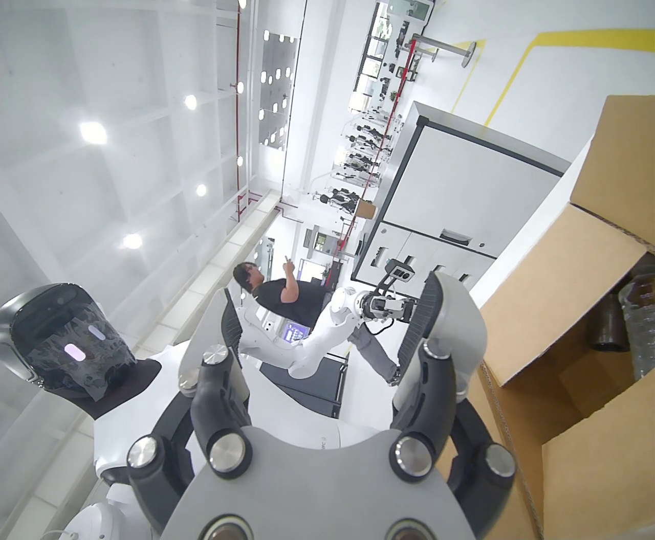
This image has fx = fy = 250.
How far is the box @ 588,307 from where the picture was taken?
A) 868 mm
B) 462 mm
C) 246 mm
C
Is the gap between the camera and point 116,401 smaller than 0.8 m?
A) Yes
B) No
A
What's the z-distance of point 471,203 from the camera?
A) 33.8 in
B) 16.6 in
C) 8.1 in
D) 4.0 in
A
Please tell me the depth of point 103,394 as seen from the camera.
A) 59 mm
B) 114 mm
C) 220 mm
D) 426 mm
D
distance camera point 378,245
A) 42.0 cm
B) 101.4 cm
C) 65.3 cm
B
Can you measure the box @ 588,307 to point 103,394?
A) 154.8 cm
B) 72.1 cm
B
